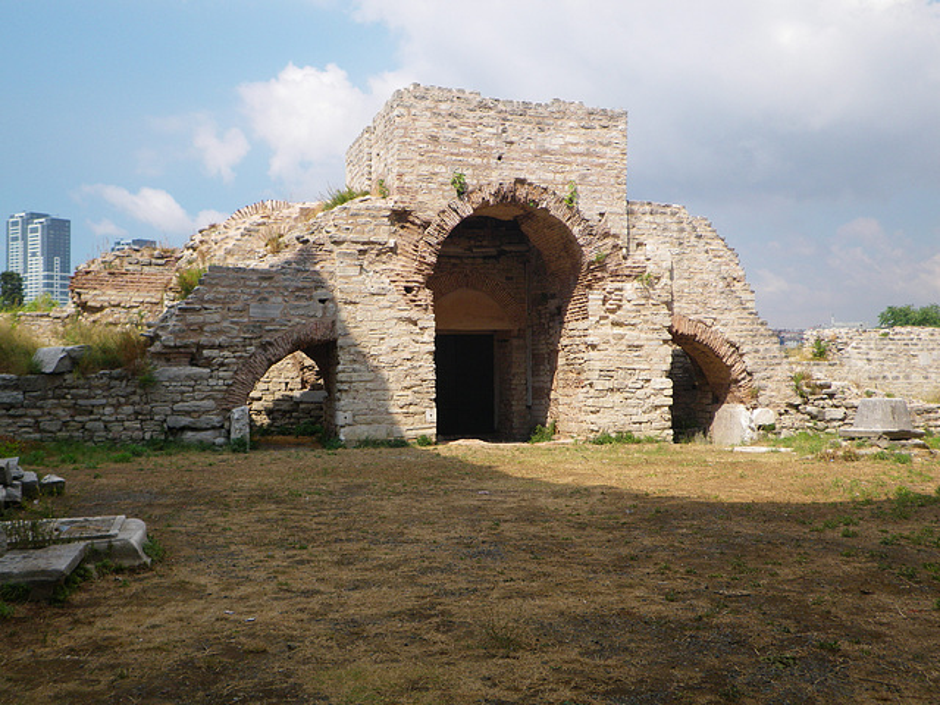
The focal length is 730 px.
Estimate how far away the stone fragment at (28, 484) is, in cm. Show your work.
Edges: (29, 470), (29, 498)
Actual size ≈ 25.6 cm
Size in the image = 498 - 470 = 28 px
Depth = focal length · actual size / size in the image = 730 · 25.6 / 28 = 667.4 cm
